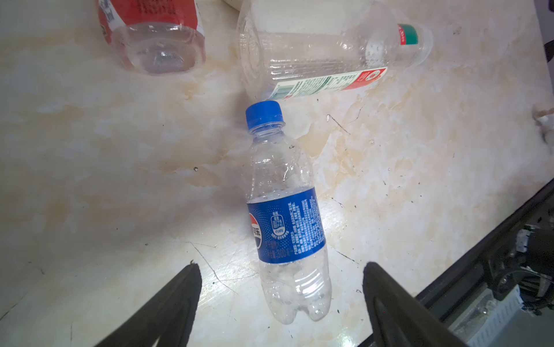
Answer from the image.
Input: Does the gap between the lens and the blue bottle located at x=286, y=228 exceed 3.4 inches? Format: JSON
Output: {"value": true}
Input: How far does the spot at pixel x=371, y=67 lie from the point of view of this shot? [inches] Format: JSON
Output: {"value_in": 6.5}
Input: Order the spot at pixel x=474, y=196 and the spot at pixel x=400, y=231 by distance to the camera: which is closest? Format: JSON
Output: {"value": "spot at pixel x=400, y=231"}
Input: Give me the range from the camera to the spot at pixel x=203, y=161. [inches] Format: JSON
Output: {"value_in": 6.6}
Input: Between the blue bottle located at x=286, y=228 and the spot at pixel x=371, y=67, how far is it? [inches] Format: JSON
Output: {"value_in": 5.6}
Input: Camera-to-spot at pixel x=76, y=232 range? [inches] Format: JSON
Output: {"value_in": 5.4}
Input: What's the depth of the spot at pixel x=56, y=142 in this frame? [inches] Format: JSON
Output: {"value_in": 5.3}
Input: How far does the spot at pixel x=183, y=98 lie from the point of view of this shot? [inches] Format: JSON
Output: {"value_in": 6.4}
